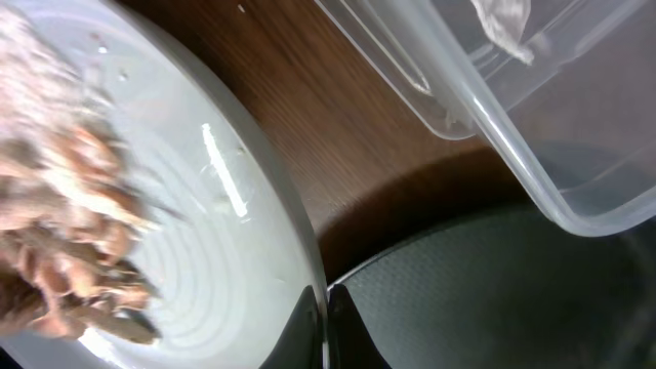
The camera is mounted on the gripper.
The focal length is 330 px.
**Question:** need distance the point at (626, 297) to the point at (566, 185)
(A) 0.443 m (B) 0.289 m
**Answer:** B

**Question:** What is the distance between the camera and the point at (566, 185)?
(A) 0.094 m (B) 0.048 m
**Answer:** A

**Question:** Which sits in front relative to the camera, the point at (524, 272) or the point at (626, 297)?
(A) the point at (524, 272) (B) the point at (626, 297)
**Answer:** A

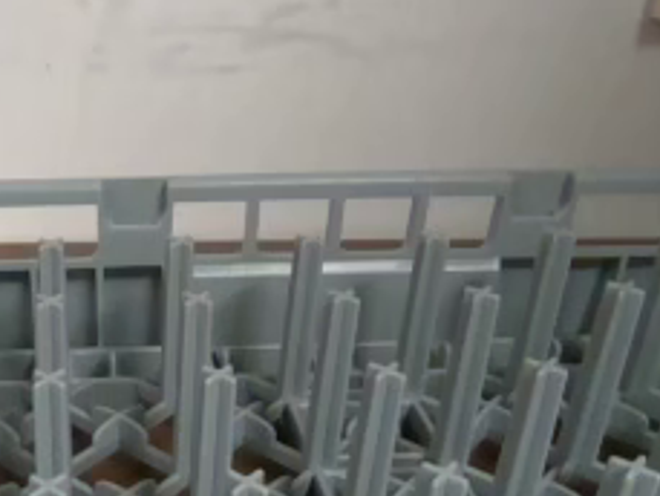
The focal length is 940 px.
**Question:** need distance the point at (557, 312) to the point at (7, 292)
(A) 0.268 m (B) 0.171 m
**Answer:** A

**Question:** What is the distance between the camera and the point at (387, 333)?
(A) 0.485 m (B) 0.259 m (C) 1.702 m (D) 0.909 m
**Answer:** A

**Question:** Which sits in front relative to the camera, the point at (7, 292) or the point at (557, 312)?
(A) the point at (557, 312) (B) the point at (7, 292)
**Answer:** B

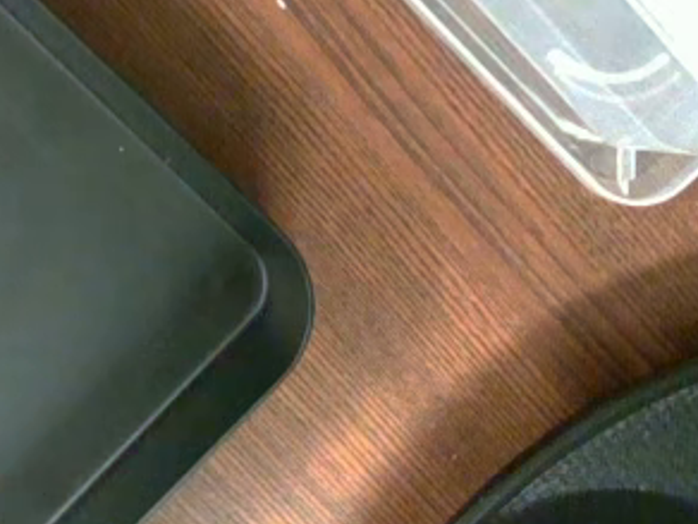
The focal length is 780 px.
**Question:** need distance the point at (168, 70) to the point at (457, 111)
(A) 0.086 m (B) 0.061 m
**Answer:** A

**Question:** What is the distance between the camera and the point at (173, 68)?
(A) 0.111 m (B) 0.028 m (C) 0.222 m (D) 0.055 m
**Answer:** C

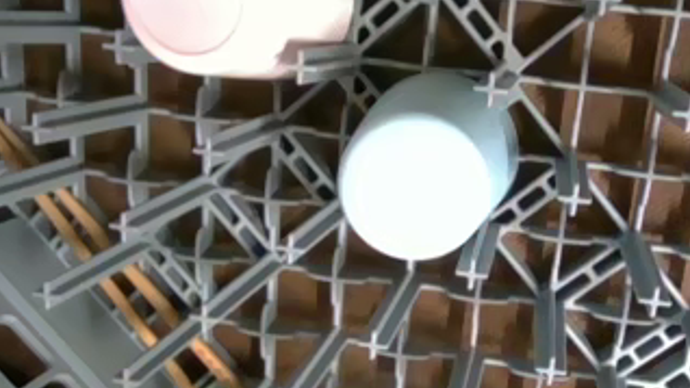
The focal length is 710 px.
**Question:** need distance the point at (90, 317) to the point at (606, 124)
(A) 0.690 m (B) 0.296 m (C) 1.055 m (D) 0.452 m
**Answer:** B

**Question:** What is the distance between the camera and the point at (615, 102)?
(A) 0.964 m (B) 0.563 m (C) 0.329 m
**Answer:** C

